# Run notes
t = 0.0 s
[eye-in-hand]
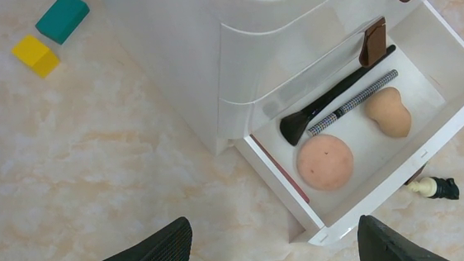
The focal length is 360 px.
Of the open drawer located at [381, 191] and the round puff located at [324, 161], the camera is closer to the open drawer.
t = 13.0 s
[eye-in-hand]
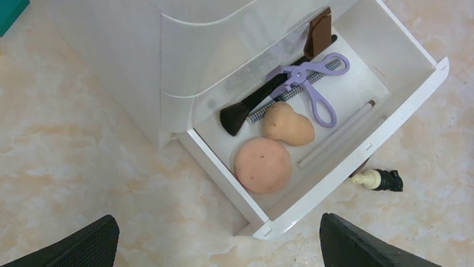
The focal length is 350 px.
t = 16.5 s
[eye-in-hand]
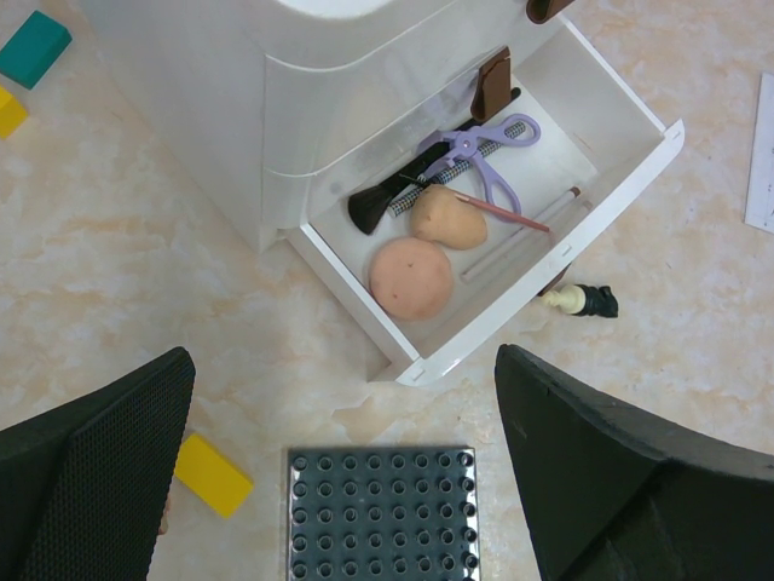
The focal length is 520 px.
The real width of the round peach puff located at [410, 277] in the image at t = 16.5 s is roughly 6.0 cm.
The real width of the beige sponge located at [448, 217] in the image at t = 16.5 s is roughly 3.5 cm.
